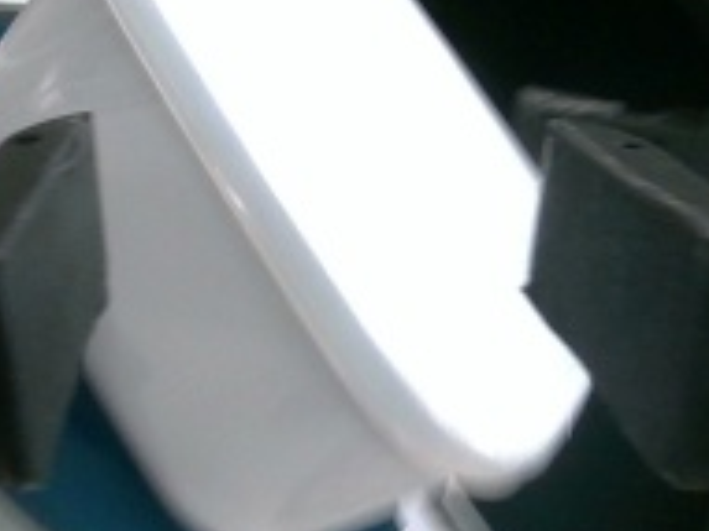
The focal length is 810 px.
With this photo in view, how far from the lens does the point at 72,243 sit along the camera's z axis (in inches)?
3.79

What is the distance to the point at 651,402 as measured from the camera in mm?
93

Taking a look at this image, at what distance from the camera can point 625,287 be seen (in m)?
0.097

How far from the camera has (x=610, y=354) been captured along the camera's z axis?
3.97 inches

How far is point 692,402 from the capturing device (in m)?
0.087

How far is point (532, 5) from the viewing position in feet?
4.178

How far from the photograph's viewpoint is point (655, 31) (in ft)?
4.028

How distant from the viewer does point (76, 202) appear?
3.87 inches

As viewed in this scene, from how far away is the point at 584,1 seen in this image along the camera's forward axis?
1.247 meters
